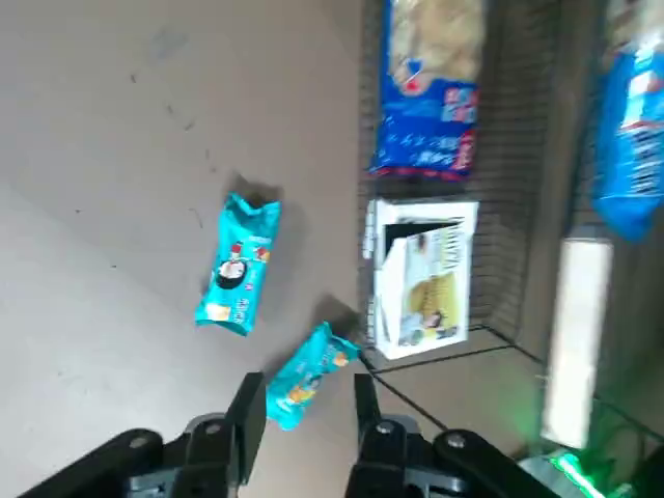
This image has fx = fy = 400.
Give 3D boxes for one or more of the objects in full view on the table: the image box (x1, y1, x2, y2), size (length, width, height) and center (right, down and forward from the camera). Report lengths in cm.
1. teal snack bag: [195, 193, 281, 336], [12.5, 5.2, 3.7], [-8.8, 1.3, 37.7] cm

